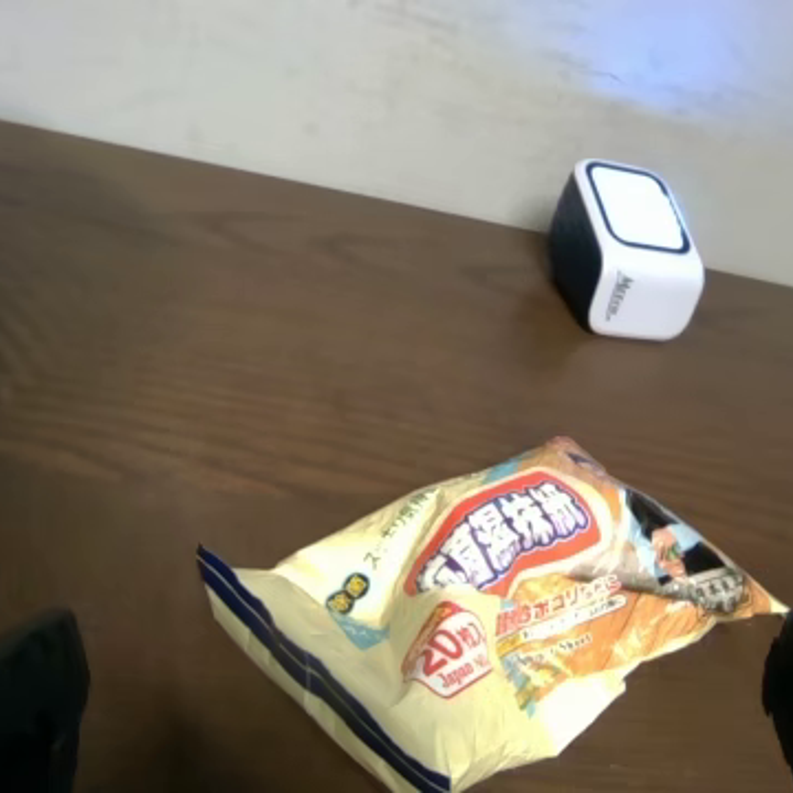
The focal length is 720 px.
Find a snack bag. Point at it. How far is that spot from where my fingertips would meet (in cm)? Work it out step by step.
Where the fingertips would meet: at (414, 652), depth ≈ 9.5 cm
Snack bag: at (443, 679), depth ≈ 22.4 cm
Forward = object depth - fingertip depth = 22.4 - 9.5 = 12.9 cm
Right of the fingertips ≈ 0.8 cm
Down from the fingertips ≈ 5.4 cm
Straight-line distance = √(forward² + right² + down²) = √(12.9² + 0.8² + 5.4²) = 14.0 cm
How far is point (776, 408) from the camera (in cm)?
50.8
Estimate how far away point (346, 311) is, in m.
0.45
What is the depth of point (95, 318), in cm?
38.0
